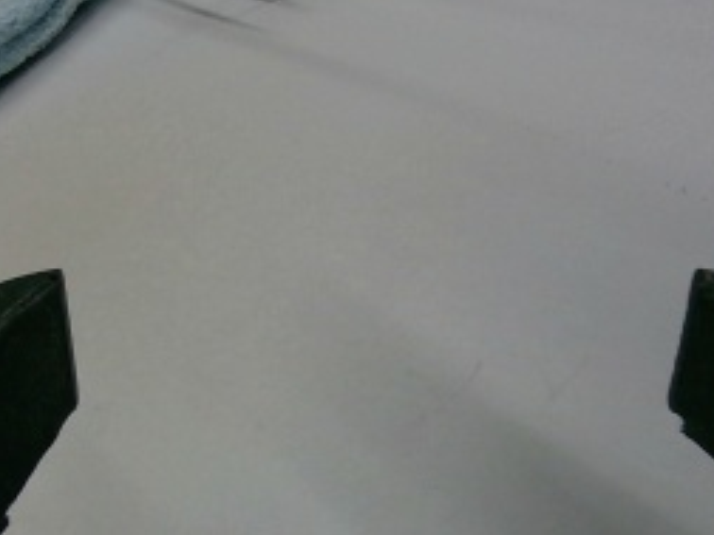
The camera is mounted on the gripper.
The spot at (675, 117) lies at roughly 0.196 m from the camera.
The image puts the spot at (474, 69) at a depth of 0.233 m.
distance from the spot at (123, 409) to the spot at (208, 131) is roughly 0.120 m
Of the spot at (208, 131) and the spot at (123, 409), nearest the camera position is the spot at (123, 409).
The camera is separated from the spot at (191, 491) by 0.153 m.
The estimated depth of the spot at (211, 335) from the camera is 0.182 m.
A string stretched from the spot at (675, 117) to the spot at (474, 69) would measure 0.072 m.
